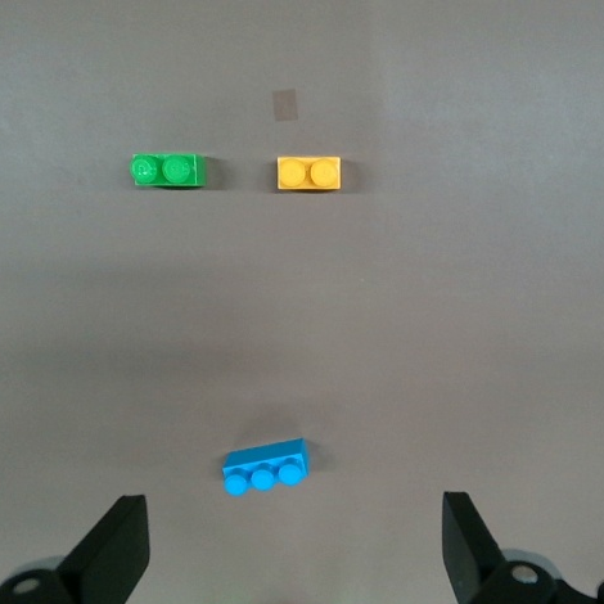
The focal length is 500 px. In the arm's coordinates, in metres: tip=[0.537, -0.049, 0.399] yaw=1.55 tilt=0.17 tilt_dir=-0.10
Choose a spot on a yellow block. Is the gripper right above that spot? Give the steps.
Yellow block: at (307, 174)
Going straight down, the gripper lands at: (324, 276)
Gap right in the image: about -0.013 m
Gap up in the image: about 0.111 m
Image right, in the arm's axes = (cos(yaw), sin(yaw)) = (cos(1.55), sin(1.55)) = (0.021, 1.000)
Image up, in the arm's axes = (-sin(yaw), cos(yaw)) = (-1.000, 0.021)
Move = gap right * image right + gap up * image up = -0.013 * (0.021, 1.000) + 0.111 * (-1.000, 0.021) = (-0.111, -0.011) m
Target = tip + move = (0.537, -0.049) + (-0.111, -0.011) = (0.426, -0.060) m
Length of the move = sqrt((-0.111)^2 + (-0.011)^2) = 0.112 m
Lined up (within 0.02 m)? 0.112 >= 0.02, so no
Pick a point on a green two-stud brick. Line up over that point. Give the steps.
Green two-stud brick: at (167, 170)
Going straight down, the gripper lands at: (324, 276)
Gap right in the image: about -0.146 m
Gap up in the image: about 0.117 m
Image right, in the arm's axes = (cos(yaw), sin(yaw)) = (cos(1.55), sin(1.55)) = (0.021, 1.000)
Image up, in the arm's axes = (-sin(yaw), cos(yaw)) = (-1.000, 0.021)
Move = gap right * image right + gap up * image up = -0.146 * (0.021, 1.000) + 0.117 * (-1.000, 0.021) = (-0.120, -0.144) m
Target = tip + move = (0.537, -0.049) + (-0.120, -0.144) = (0.417, -0.193) m
Length of the move = sqrt((-0.120)^2 + (-0.144)^2) = 0.187 m
Lined up before moving (within 0.02 m)? 0.187 >= 0.02, so no
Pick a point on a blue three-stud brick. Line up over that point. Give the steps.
Blue three-stud brick: at (265, 469)
Going straight down, the gripper lands at: (324, 276)
Gap right in the image: about -0.070 m
Gap up in the image: about -0.210 m
Image right, in the arm's axes = (cos(yaw), sin(yaw)) = (cos(1.55), sin(1.55)) = (0.021, 1.000)
Image up, in the arm's axes = (-sin(yaw), cos(yaw)) = (-1.000, 0.021)
Move = gap right * image right + gap up * image up = -0.070 * (0.021, 1.000) + (-0.210) * (-1.000, 0.021) = (0.209, -0.074) m
Target = tip + move = (0.537, -0.049) + (0.209, -0.074) = (0.746, -0.123) m
Length of the move = sqrt(0.209^2 + (-0.074)^2) = 0.222 m
Lined up before moving (within 0.02 m)? 0.222 >= 0.02, so no
